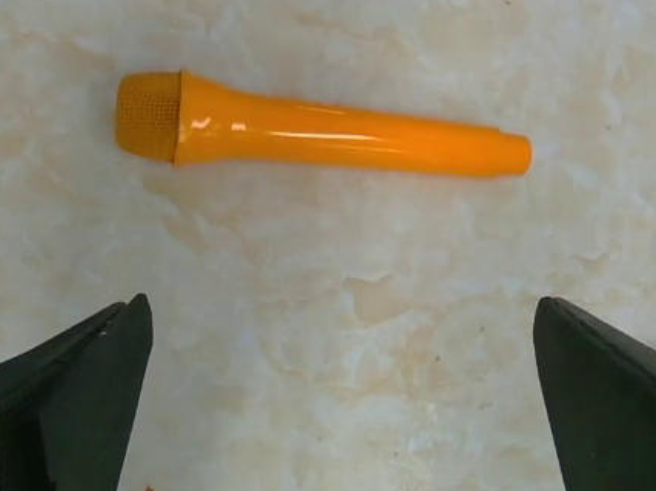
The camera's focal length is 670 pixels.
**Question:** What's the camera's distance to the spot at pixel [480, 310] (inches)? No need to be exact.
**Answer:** 16 in

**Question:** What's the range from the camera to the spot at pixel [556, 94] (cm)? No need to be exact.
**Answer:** 43 cm

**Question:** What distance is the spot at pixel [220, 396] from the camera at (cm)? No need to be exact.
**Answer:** 35 cm

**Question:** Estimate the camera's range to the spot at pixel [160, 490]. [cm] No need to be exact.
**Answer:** 34 cm

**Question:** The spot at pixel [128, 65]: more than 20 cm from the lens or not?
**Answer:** yep

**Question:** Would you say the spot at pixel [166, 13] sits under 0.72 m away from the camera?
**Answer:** yep

